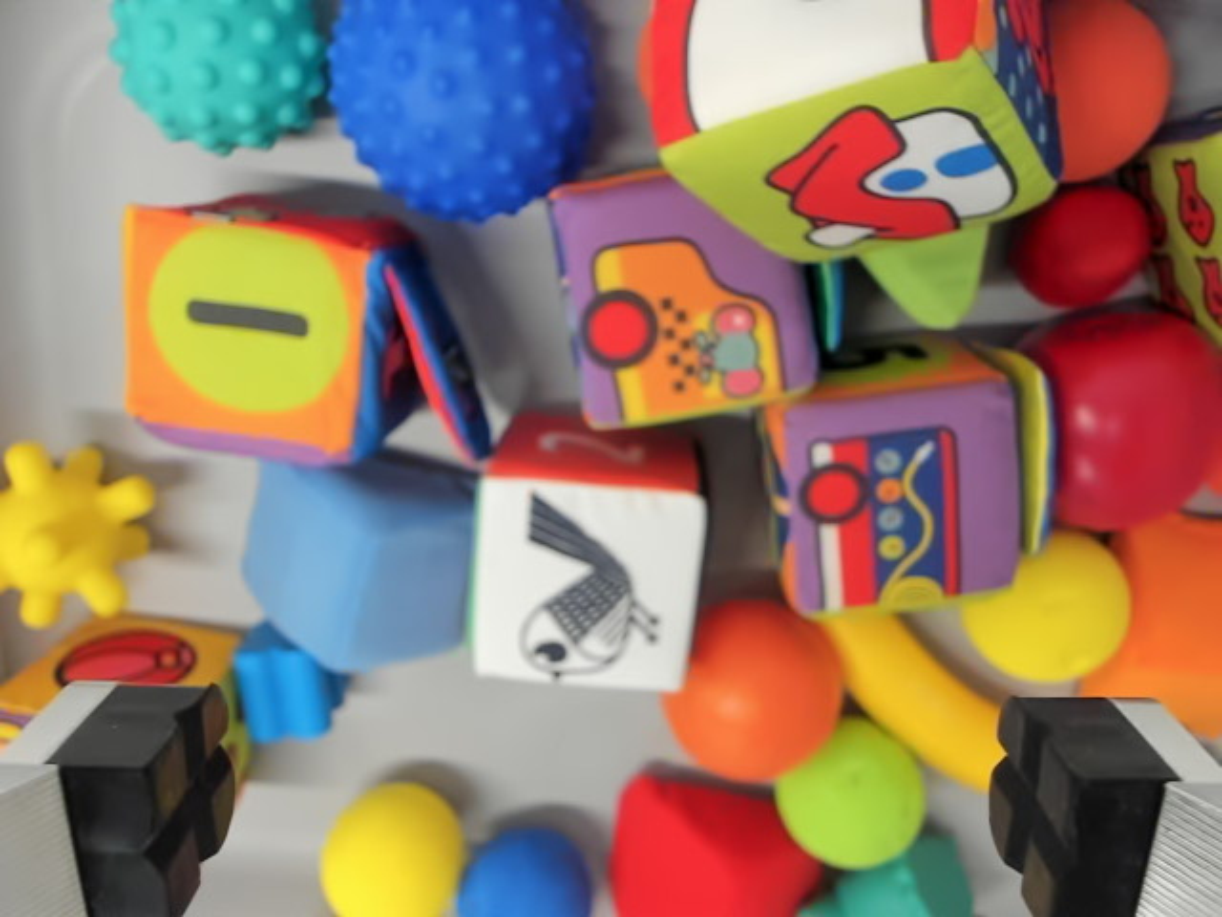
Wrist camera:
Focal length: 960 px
> A graduated filter darkens the photo progressively toward its top edge. Which of the blue bumpy ball near <464, 96> or the black bird gets darkened more?
the blue bumpy ball
> Which appears later when sweeping across the photo from left to right, the plain blue soft block near <363, 560> or the orange ball near <758, 688>?
the orange ball
> Which way should a wrist camera swing, right or left, to re-center its view from the lime-green circle to the orange ball near <758, 688>?
right
> A horizontal line sweeps up the photo from the bottom edge. Which of the teal bumpy ball near <220, 67> or the lime-green circle does it touch first?
the lime-green circle
> Which way should the wrist shift in the image, right or left, to go from hovering above the plain blue soft block near <363, 560> to hovering above the black bird?
right
> Does hugging the right side of the frame give more or less clearance from the lime-green circle than hugging the left side?
more
